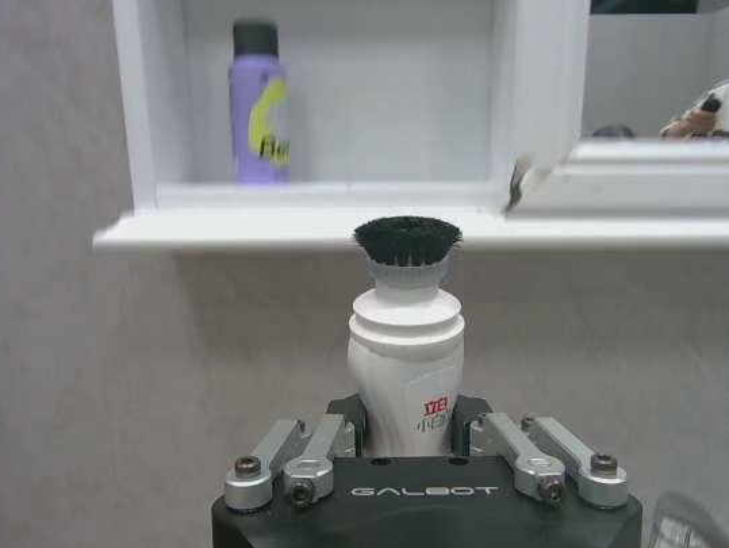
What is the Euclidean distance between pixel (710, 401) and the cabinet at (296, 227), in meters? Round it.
0.45 m
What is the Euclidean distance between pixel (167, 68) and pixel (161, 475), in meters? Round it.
0.40 m
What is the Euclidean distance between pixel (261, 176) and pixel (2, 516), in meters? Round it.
0.47 m
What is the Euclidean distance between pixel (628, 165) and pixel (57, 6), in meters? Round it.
0.48 m
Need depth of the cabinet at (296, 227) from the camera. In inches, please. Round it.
16 in
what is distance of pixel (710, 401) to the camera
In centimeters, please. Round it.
52 cm
